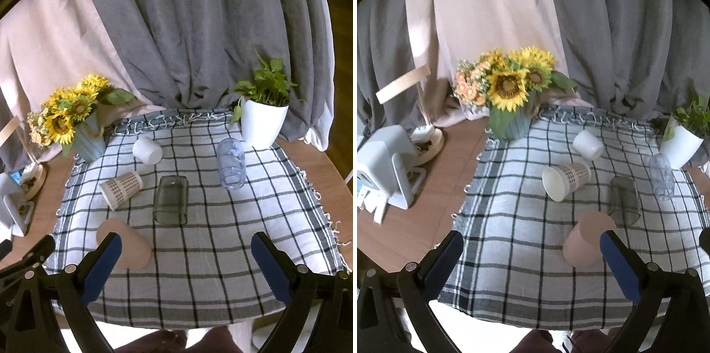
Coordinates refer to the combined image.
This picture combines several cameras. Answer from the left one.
Quick check: the patterned paper cup at (x=121, y=190) wider than 30 mm? Format: JSON
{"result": true}
Checking: how far is the white cup at (x=148, y=150) from my camera right now in millimeters? Format: JSON
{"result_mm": 422}
